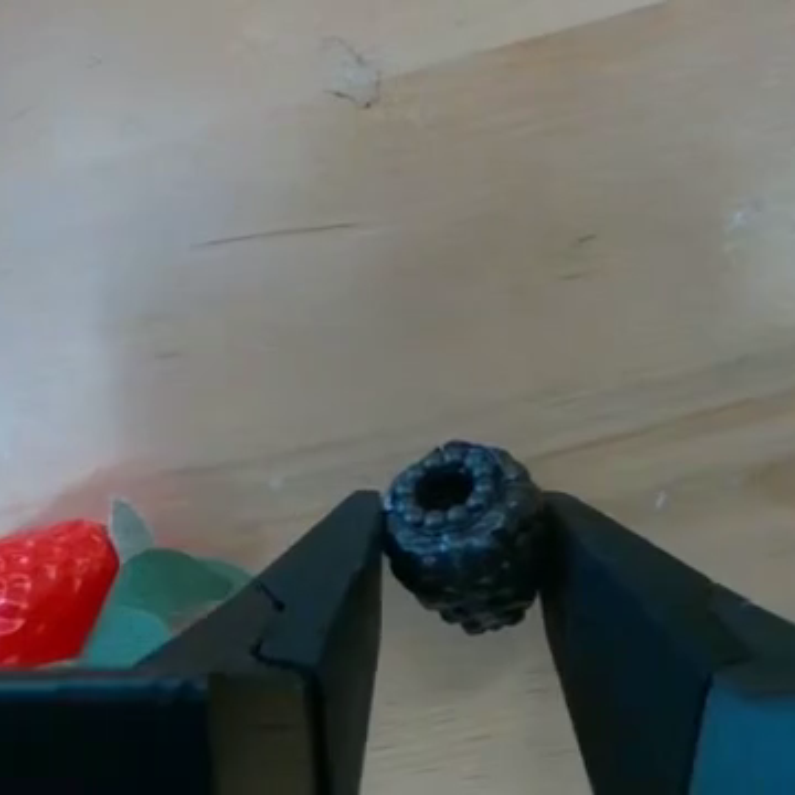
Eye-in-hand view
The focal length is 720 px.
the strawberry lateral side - Left
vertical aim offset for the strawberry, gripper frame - Down: 0.002 metres
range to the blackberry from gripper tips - 0.017 metres
